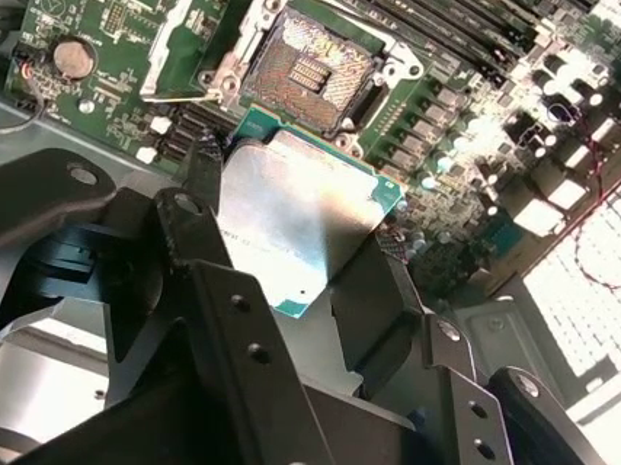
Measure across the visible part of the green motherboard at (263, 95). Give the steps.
True span ≈ 31.7 cm
Edges: (16, 95), (607, 95)
Span in the image = 607 - 16 = 591 px
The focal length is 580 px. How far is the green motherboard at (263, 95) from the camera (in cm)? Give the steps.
Distance = focal length * true span / span in the image = 580 * 31.7 / 591 = 31.1 cm
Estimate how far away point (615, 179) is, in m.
0.30
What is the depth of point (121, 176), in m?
0.32
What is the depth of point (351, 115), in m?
0.32
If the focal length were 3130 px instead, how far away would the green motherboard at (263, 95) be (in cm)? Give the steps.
Distance = focal length * true span / span in the image = 3130 * 31.7 / 591 = 167.9 cm
